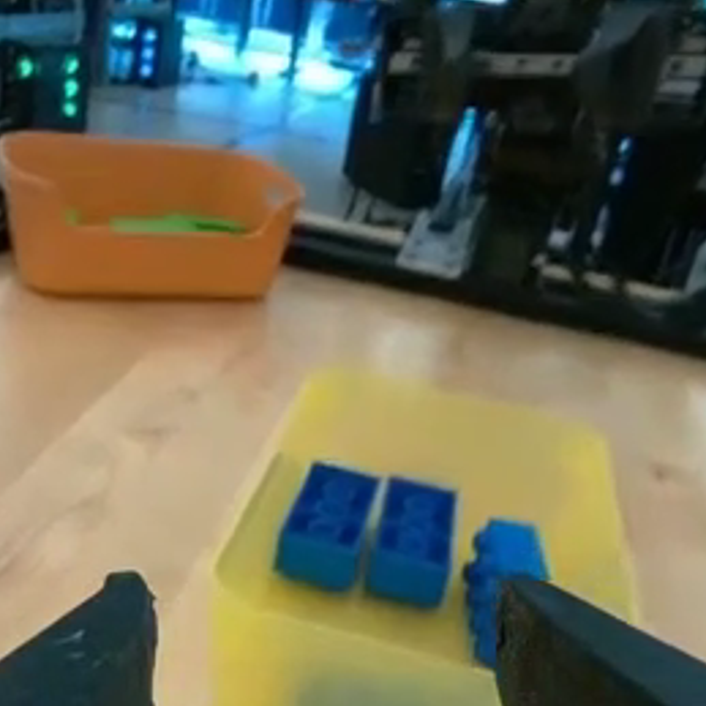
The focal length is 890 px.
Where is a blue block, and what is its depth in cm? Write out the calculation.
Pixel: (323, 530)
Edges: (286, 516), (363, 535)
Size in pixels = sqrt((363 - 286)^2 + (535 - 516)^2) = 79 px
Physical size ≈ 3.2 cm
Distance from the camera = focal length * physical size / size in pixels = 890 * 3.2 / 79 = 36.1 cm
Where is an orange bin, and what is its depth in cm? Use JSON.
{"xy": [91, 186], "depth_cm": 66.8}
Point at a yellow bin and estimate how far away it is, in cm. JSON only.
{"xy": [358, 704], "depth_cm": 24.9}
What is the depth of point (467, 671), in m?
0.23
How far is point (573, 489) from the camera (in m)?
0.37
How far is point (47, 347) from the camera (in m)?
0.53
